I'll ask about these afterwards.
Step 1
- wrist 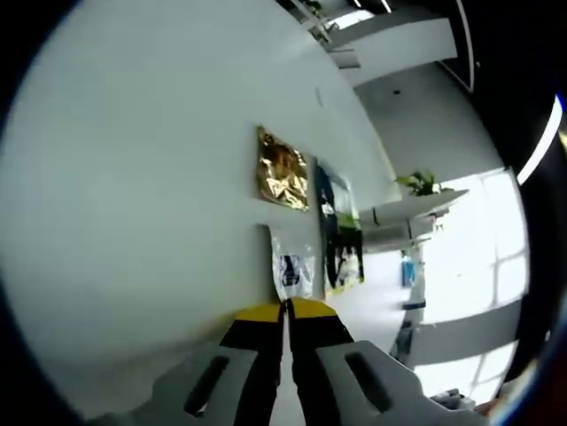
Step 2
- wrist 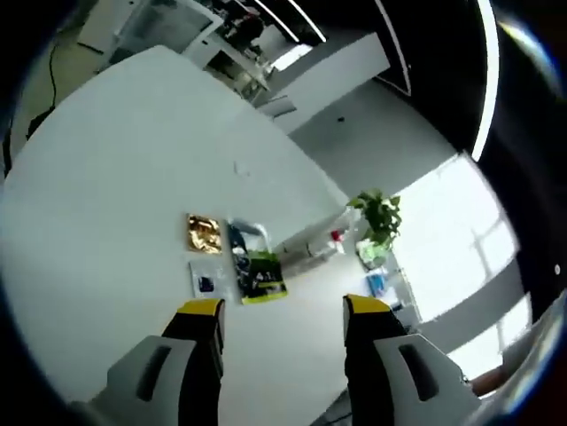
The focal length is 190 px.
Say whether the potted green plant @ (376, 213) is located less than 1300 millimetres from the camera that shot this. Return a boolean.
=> True
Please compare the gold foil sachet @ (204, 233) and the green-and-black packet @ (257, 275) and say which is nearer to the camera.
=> The gold foil sachet.
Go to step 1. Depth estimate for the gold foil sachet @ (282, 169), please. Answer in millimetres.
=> 147 millimetres.
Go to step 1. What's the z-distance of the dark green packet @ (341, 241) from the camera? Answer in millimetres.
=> 204 millimetres.
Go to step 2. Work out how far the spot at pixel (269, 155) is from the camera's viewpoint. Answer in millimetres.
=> 655 millimetres.
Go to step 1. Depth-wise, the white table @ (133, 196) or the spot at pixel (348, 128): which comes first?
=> The white table @ (133, 196).
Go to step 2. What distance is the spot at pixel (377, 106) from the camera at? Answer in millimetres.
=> 2712 millimetres.
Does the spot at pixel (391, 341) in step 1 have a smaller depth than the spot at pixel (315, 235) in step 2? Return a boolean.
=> False
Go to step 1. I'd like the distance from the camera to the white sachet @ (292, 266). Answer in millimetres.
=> 129 millimetres.
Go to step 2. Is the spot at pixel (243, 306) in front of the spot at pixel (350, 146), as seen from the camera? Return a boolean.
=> True
